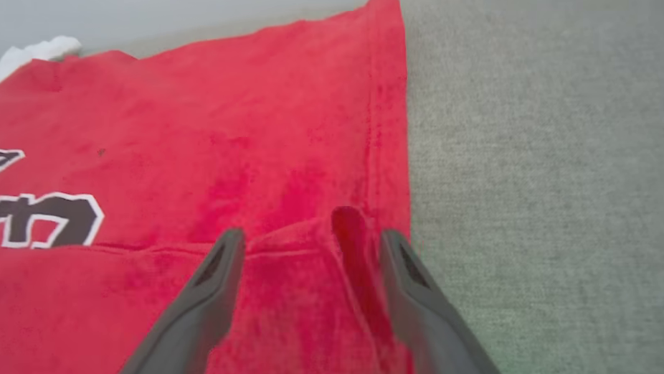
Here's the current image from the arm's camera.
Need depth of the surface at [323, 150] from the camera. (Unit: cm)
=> 15.1 centimetres
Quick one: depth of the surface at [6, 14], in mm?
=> 436 millimetres
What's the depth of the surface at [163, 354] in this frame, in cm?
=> 6.6 centimetres
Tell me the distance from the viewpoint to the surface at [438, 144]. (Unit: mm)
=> 161 millimetres
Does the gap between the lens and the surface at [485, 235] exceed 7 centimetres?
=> Yep
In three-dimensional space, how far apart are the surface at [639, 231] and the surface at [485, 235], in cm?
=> 5.2 centimetres
